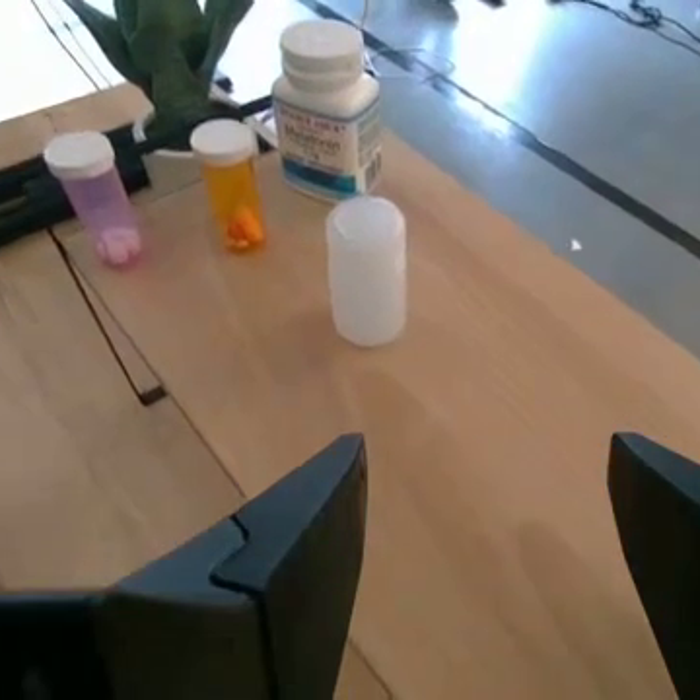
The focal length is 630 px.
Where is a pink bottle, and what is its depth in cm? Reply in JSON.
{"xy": [90, 191], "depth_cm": 27.5}
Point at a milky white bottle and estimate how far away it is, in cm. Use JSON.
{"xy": [368, 275], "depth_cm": 25.6}
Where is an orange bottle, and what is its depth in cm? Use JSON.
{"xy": [226, 181], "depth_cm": 29.0}
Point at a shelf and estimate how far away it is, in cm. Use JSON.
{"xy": [444, 467], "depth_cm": 25.2}
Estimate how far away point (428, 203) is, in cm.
35.2
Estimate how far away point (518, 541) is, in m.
0.234
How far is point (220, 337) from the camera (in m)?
0.286
